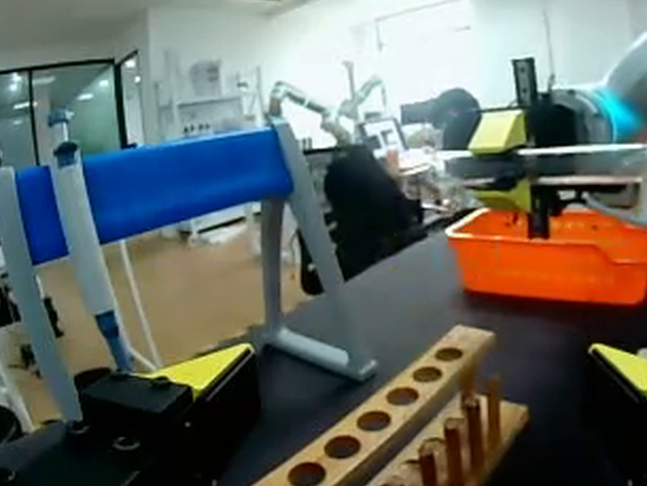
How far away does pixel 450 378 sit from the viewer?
11.74 inches

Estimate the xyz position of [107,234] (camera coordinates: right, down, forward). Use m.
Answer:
(-0.168, -0.002, 0.319)

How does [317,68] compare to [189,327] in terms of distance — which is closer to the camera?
[189,327]

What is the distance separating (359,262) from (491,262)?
0.958 metres

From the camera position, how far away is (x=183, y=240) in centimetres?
469.1

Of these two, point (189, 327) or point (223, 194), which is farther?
point (189, 327)

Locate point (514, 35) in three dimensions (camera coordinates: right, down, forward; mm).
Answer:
(2251, -2519, 4684)

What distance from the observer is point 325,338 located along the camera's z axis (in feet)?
1.877

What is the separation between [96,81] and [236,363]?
626.3cm

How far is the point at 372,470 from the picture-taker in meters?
0.330

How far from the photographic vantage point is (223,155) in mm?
399

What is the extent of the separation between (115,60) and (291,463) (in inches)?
243.87

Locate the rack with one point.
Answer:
(387, 472)

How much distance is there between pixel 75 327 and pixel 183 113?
2.677m

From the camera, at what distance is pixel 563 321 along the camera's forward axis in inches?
19.10

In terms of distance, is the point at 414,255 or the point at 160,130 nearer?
the point at 414,255

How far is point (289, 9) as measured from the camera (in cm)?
489.7

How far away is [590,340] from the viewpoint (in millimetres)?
429
